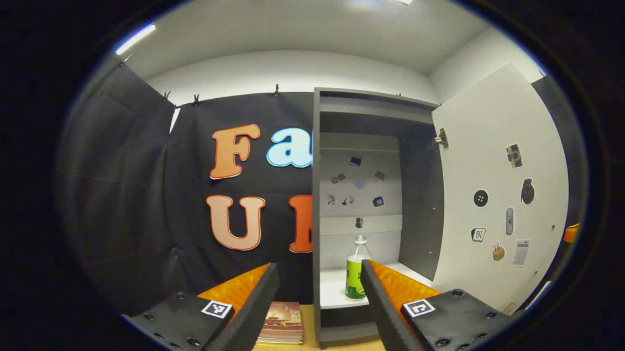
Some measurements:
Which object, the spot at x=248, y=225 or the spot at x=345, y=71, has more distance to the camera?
The spot at x=345, y=71, by depth.
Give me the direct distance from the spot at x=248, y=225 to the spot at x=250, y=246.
Best guess: 12.8 cm.
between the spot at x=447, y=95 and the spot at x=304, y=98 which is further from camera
The spot at x=447, y=95 is the more distant one.
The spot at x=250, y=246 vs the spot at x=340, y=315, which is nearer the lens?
The spot at x=340, y=315 is closer to the camera.
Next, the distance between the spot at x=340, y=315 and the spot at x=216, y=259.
The distance is about 75.9 cm.
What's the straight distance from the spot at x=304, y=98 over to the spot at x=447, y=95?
They're about 179.1 cm apart.
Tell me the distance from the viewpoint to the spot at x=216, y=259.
I'd estimate 77.5 cm.
